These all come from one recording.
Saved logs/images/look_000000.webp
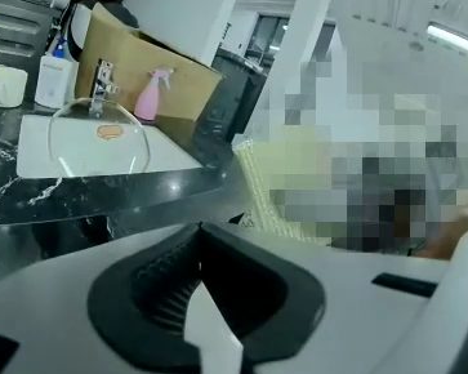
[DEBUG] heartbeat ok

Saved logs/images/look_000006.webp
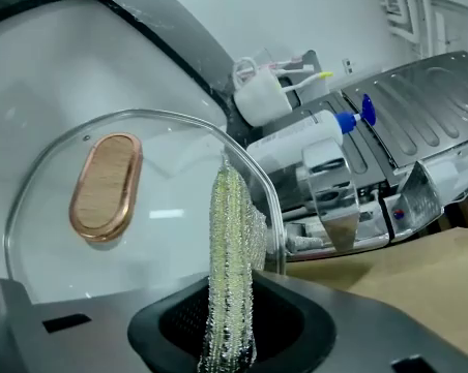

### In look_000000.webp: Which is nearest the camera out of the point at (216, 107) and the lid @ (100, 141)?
The lid @ (100, 141).

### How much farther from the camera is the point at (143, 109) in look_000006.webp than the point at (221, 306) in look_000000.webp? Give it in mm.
87 millimetres.

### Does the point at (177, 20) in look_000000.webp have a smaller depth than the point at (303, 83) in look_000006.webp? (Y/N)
N.

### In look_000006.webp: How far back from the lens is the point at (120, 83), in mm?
176 millimetres.

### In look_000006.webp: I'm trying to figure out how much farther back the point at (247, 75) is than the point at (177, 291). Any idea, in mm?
194 millimetres.

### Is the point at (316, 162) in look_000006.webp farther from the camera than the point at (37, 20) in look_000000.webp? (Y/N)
N.

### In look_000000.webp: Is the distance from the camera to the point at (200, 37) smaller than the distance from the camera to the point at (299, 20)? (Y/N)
Y.

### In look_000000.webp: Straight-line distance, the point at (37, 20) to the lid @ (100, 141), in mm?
584 millimetres.

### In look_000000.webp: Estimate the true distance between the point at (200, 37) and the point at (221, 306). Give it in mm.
1282 millimetres.

